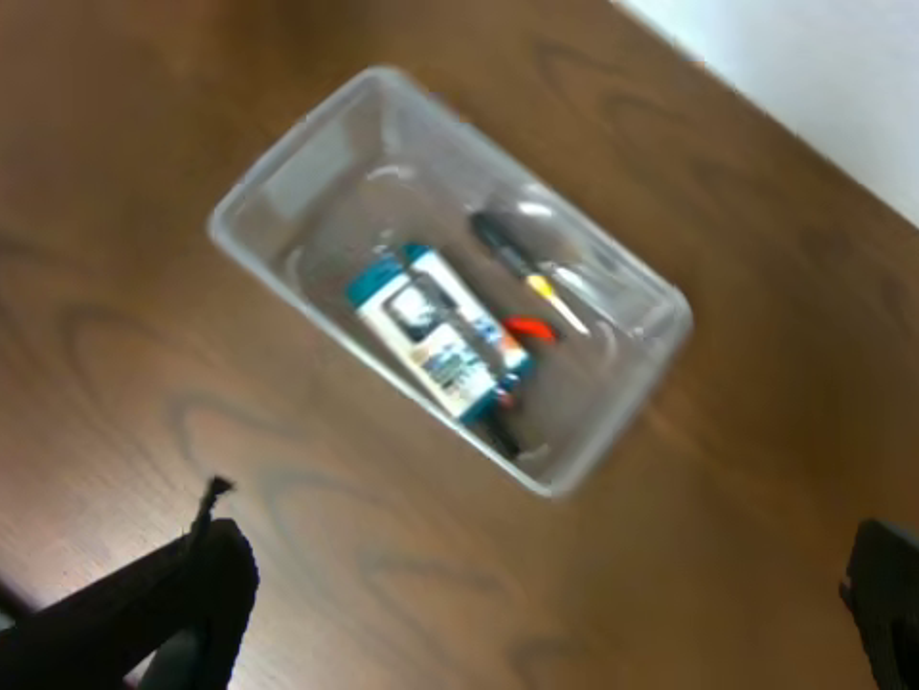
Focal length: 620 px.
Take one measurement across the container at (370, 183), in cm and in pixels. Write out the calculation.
Physical span ~ 32.6 cm
Opposite edges: (282, 138), (632, 415)
Span in pixels = sqrt((632 - 282)**2 + (415 - 138)**2) = 446 px
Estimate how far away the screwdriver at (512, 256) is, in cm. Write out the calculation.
Physical span ~ 13.7 cm
Opposite edges: (474, 212), (574, 329)
Span in pixels = sqrt((574 - 474)**2 + (329 - 212)**2) = 154 px
Distance = focal length * physical span / span in pixels = 620 * 13.7 / 154 = 55.2 cm
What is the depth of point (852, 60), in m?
0.546
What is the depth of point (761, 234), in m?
0.616
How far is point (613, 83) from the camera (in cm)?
63.0
